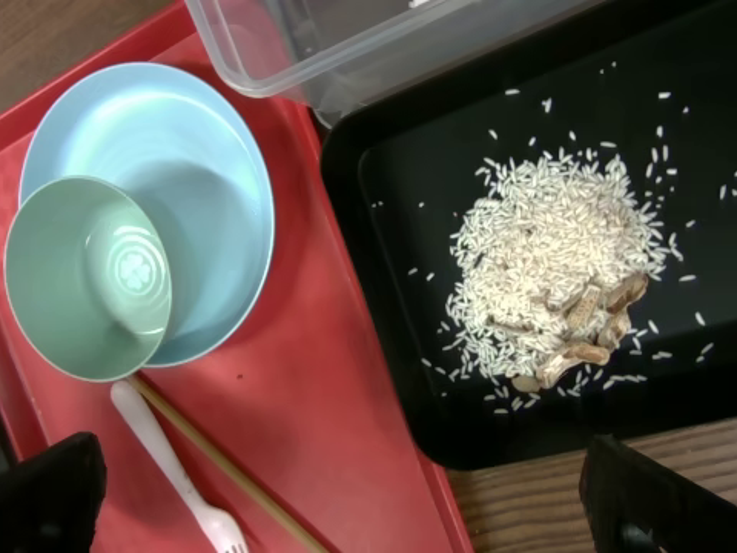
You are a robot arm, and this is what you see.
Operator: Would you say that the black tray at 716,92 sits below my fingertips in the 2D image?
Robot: no
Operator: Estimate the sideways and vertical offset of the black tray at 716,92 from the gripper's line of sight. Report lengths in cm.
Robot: 17.4 cm to the right, 5.3 cm up
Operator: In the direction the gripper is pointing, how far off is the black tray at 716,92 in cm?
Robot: 17.5 cm
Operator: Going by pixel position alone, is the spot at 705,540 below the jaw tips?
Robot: yes
